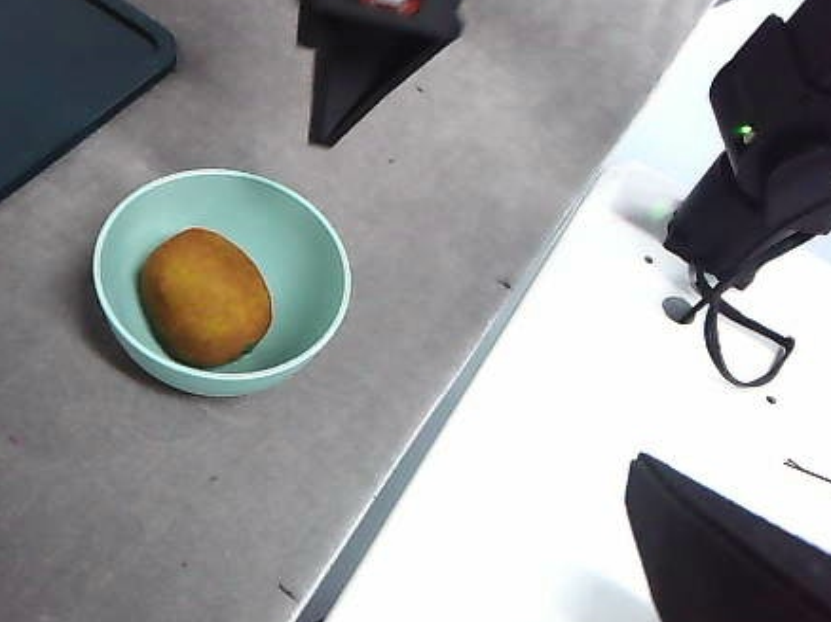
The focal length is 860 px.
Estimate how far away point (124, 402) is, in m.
0.417
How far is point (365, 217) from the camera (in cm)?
51.7
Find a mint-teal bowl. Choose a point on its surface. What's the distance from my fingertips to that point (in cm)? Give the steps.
Where the fingertips would meet: pixel (319, 481), depth ≈ 12.3 cm
Mint-teal bowl: pixel (270, 220), depth ≈ 45.5 cm
Ahead = object depth - fingertip depth = 45.5 - 12.3 = 33.2 cm
Right of the fingertips ≈ -2.3 cm
Down from the fingertips ≈ -5.8 cm
Distance = sqrt(ahead^2 + right^2 + down^2) = sqrt(33.2^2 + (-2.3)^2 + (-5.8)^2) = 33.8 cm
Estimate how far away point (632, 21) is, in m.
0.691
